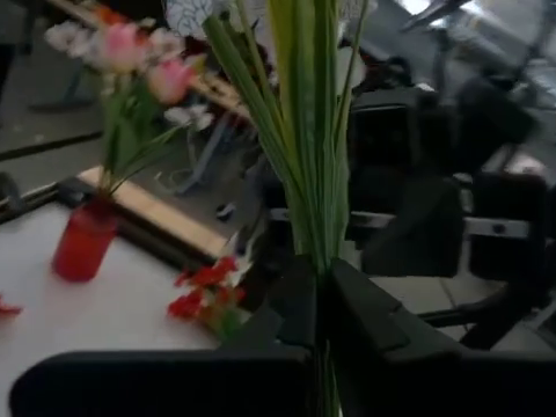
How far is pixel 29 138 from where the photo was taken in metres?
2.385

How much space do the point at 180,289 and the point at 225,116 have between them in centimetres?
256.9

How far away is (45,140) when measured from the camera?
2457 millimetres

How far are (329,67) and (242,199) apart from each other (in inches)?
126.10

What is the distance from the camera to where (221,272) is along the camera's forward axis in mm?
615

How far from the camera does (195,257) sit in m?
0.680

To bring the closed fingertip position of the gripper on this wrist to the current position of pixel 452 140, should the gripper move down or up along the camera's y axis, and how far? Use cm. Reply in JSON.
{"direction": "up", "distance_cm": 6.7}

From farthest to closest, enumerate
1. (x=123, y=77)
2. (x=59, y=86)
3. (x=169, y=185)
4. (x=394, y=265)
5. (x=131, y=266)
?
(x=59, y=86), (x=169, y=185), (x=131, y=266), (x=123, y=77), (x=394, y=265)

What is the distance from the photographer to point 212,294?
1.872ft

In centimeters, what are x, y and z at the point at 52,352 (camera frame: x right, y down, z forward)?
(-24.6, 15.7, 41.0)

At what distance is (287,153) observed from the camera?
0.107 metres

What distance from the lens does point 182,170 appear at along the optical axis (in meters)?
3.158

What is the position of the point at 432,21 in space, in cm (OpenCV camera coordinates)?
(182.4, -220.8, 436.5)

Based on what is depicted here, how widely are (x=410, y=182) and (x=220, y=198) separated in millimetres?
2901

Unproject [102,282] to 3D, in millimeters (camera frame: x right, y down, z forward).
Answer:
(-248, 104, 534)

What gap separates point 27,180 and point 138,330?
1.933 m

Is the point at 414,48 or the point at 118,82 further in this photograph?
the point at 414,48

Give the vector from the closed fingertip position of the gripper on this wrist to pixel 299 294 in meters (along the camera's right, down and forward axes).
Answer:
(-0.009, -0.002, -0.030)

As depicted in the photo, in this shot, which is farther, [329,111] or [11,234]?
[11,234]

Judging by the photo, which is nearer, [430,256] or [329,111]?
[329,111]

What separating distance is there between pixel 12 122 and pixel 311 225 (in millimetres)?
2950

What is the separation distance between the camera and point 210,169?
129.52 inches

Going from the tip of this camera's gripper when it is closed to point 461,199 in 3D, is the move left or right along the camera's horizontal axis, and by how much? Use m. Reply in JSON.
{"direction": "right", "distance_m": 0.095}

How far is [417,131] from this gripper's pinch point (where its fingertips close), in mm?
176

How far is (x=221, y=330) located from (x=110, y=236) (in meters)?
0.203

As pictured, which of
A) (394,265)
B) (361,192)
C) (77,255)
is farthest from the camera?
(77,255)

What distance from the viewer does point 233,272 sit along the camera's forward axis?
65.6 cm
